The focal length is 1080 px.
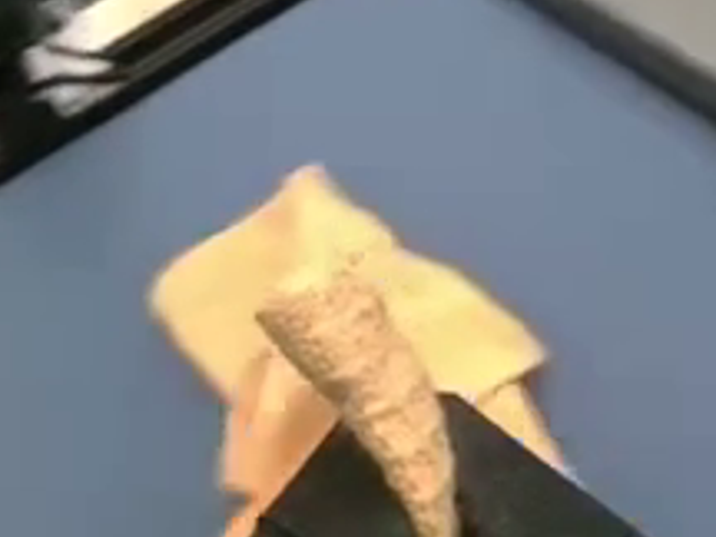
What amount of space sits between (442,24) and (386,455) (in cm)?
74.3

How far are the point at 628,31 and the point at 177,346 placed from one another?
36.1cm

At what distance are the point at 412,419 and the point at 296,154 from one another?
2.188ft

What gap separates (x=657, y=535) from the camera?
502 millimetres

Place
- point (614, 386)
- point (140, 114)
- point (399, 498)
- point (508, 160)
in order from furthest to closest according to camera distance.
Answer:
1. point (140, 114)
2. point (508, 160)
3. point (614, 386)
4. point (399, 498)

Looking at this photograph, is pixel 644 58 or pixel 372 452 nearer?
pixel 372 452

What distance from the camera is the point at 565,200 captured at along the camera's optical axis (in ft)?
2.14

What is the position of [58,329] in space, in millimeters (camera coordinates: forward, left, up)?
(711, 201, -41)

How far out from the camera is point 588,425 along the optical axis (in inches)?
21.65

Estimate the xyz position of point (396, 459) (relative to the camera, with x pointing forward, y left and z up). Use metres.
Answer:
(0.086, -0.003, -0.015)

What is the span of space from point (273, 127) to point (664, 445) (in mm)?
377

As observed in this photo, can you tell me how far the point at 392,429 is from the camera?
3.61 inches

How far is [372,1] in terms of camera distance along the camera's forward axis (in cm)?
84.5

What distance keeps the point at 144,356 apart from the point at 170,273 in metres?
0.07

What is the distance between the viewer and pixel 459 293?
0.63 m

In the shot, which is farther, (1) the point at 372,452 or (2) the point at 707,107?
(2) the point at 707,107

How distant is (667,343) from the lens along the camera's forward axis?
1.865ft

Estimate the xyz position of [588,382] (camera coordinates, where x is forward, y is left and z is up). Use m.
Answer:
(0.566, -0.119, -0.059)

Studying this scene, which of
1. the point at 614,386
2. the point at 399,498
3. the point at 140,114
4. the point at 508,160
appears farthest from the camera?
the point at 140,114

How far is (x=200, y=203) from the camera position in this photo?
0.75m

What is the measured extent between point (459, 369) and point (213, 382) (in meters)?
0.15

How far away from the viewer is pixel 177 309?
68.5 centimetres

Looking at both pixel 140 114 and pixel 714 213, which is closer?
pixel 714 213
